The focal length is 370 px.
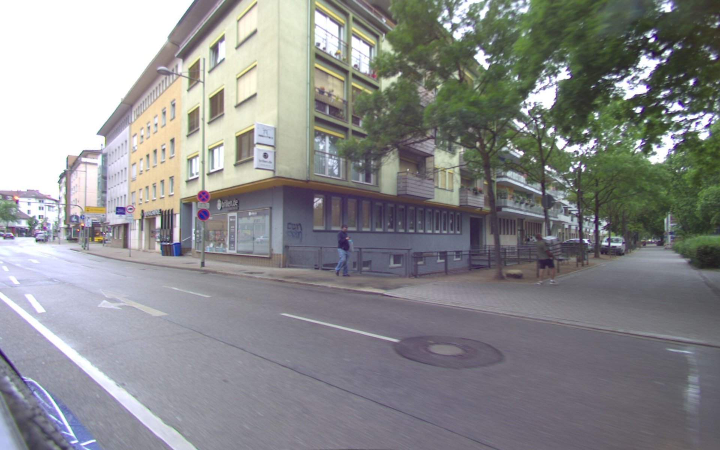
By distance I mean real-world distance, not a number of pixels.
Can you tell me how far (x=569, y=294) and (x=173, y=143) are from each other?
29575 millimetres

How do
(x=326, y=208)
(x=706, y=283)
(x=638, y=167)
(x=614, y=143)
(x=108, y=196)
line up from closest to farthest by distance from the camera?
(x=706, y=283) < (x=326, y=208) < (x=638, y=167) < (x=614, y=143) < (x=108, y=196)

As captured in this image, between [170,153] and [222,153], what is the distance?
11.9 metres

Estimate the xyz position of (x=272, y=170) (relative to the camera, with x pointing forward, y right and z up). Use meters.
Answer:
(15.34, -3.37, 2.10)

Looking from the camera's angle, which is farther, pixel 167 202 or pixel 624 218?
pixel 624 218

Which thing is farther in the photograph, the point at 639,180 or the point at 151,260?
the point at 151,260

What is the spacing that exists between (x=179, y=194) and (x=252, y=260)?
30.3 ft

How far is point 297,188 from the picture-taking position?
17.6m

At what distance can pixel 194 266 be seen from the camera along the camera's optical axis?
2015cm

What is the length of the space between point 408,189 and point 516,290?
1227 cm

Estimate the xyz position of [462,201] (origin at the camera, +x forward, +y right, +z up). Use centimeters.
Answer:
(2938, 845, 169)

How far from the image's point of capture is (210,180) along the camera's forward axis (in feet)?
67.8

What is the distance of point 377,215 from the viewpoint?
2297 centimetres

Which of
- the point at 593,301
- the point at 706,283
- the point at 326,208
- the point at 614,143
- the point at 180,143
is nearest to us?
the point at 593,301

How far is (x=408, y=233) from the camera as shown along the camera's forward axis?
83.3ft

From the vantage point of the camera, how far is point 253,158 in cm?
1489

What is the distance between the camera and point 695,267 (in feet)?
69.9

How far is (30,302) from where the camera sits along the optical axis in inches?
328

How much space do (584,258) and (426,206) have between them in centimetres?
1047

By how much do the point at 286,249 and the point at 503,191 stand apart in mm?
25934

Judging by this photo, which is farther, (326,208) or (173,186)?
(173,186)

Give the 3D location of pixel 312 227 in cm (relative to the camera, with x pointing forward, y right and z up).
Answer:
(1822, -205, -17)

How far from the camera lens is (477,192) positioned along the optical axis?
30194 millimetres
